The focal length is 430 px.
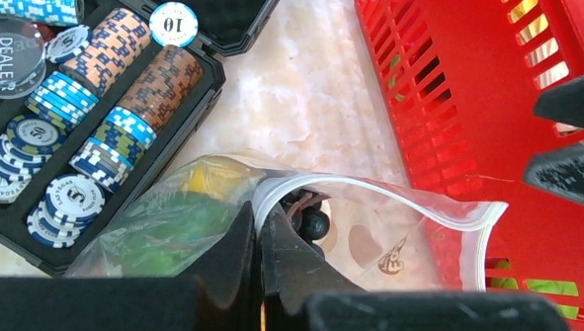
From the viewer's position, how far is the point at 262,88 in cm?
42.5

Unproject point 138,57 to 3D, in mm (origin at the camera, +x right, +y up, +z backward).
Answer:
(-125, 88, -337)

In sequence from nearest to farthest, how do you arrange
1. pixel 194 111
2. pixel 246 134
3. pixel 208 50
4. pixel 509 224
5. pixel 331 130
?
pixel 509 224 → pixel 194 111 → pixel 208 50 → pixel 246 134 → pixel 331 130

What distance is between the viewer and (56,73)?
0.300 m

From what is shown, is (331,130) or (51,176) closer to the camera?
(51,176)

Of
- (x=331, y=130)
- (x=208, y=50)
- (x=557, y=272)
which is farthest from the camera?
(x=331, y=130)

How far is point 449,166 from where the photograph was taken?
365 mm

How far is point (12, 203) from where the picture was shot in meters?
0.288

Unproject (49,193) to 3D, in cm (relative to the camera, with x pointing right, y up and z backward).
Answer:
(-16.8, -1.9, -28.5)

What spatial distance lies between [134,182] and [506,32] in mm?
276

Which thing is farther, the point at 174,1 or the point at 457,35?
the point at 174,1

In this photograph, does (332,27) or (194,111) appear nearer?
(194,111)

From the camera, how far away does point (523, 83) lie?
0.279 metres

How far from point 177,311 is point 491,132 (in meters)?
0.320

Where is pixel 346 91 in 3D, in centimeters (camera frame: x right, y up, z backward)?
(5.6, 7.8, -45.4)

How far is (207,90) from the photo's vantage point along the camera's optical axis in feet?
1.150

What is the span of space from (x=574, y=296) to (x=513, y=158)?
3.61 inches

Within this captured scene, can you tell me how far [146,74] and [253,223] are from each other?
24.2cm

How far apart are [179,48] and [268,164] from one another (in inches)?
5.28

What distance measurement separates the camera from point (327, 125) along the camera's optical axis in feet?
1.428

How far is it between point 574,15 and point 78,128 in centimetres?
32.1

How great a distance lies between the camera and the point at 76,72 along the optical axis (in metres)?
0.304

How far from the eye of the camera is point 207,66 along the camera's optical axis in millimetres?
356
